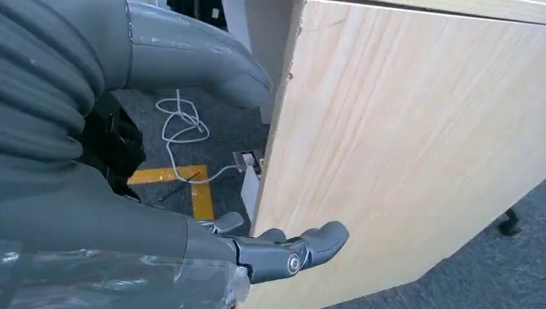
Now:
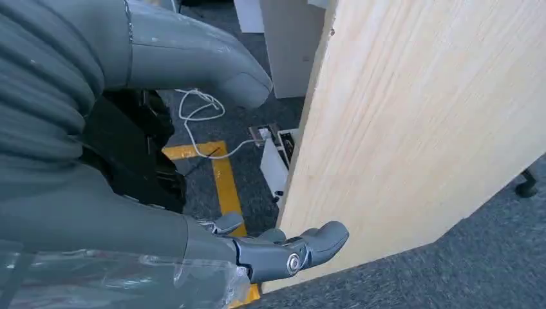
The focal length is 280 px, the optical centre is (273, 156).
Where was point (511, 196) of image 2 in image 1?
[494, 233]
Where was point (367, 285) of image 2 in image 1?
out of view
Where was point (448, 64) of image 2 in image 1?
[419, 110]
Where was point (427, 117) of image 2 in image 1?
[400, 161]
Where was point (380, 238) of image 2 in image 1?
[358, 277]
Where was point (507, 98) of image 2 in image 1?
[482, 144]
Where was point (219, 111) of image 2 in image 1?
[204, 134]
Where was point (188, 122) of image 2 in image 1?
[170, 144]
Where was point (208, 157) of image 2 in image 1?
[187, 181]
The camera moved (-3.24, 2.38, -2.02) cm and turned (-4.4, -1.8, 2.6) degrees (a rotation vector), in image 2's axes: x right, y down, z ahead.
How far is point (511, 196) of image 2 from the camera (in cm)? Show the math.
Match in image 1: (494, 233)
Lens distortion: small
Without the rotation = (494, 233) rotated by (4.4, 1.8, -2.6) degrees = (508, 202)
Shift in y = 202 - 196 = 6 px, too small to triangulate
Depth by eye ≈ 107.9 cm
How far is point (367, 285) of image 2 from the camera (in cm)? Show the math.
Match in image 1: out of view, so can't triangulate
Depth by eye ≈ 77.6 cm
